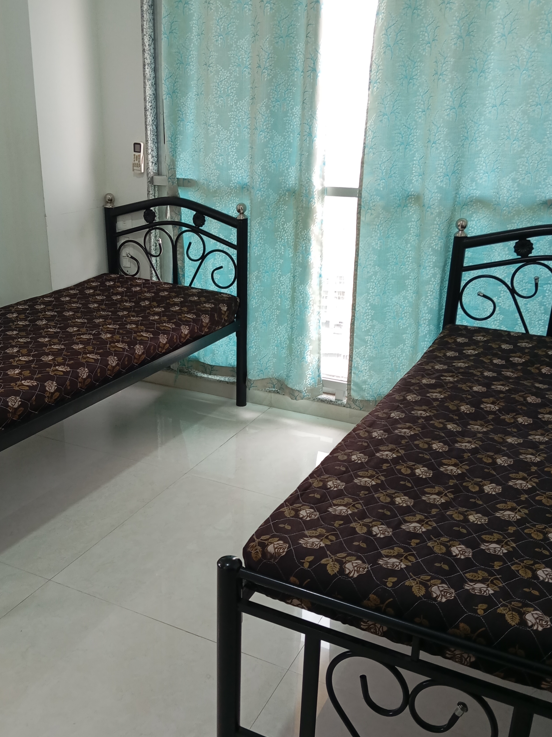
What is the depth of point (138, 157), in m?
3.481
